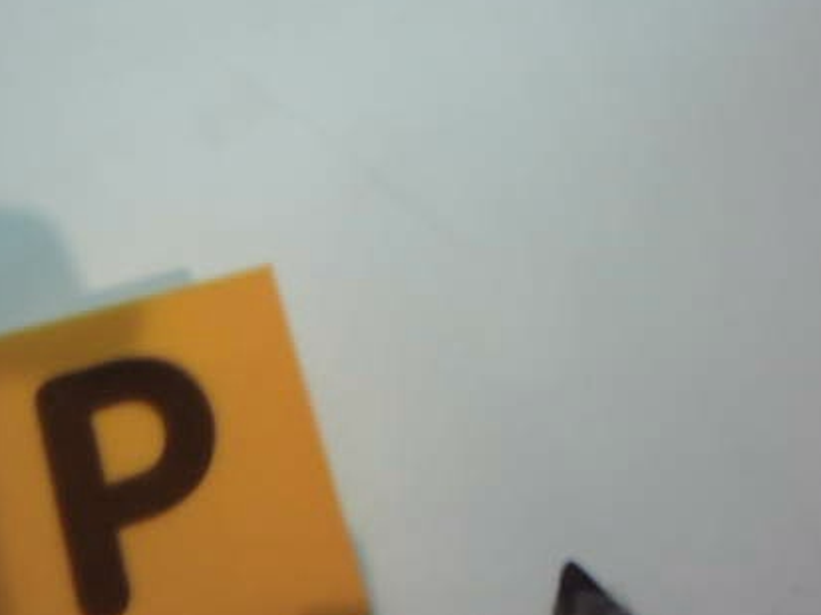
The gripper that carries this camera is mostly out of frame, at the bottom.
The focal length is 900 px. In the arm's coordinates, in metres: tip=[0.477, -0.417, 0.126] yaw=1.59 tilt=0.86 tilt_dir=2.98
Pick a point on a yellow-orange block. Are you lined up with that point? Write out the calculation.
Yellow-orange block: pixel (142, 492)
Going straight down, the gripper lands at: (185, 587)
Error right in the picture: about -0.006 m
Error up in the picture: about 0.011 m
Picture right, in the arm's axes = (cos(yaw), sin(yaw)) = (cos(1.59), sin(1.59)) = (-0.019, 1.000)
Picture up, in the arm's axes = (-sin(yaw), cos(yaw)) = (-1.000, -0.019)
Move = error right * picture right + error up * picture up = -0.006 * (-0.019, 1.000) + 0.011 * (-1.000, -0.019) = (-0.011, -0.006) m
Goal = tip + move = (0.477, -0.417) + (-0.011, -0.006) = (0.466, -0.423) m
Distance to move = sqrt((-0.011)^2 + (-0.006)^2) = 0.013 m
Lined up (within 0.02 m)? 0.013 < 0.02, so yes
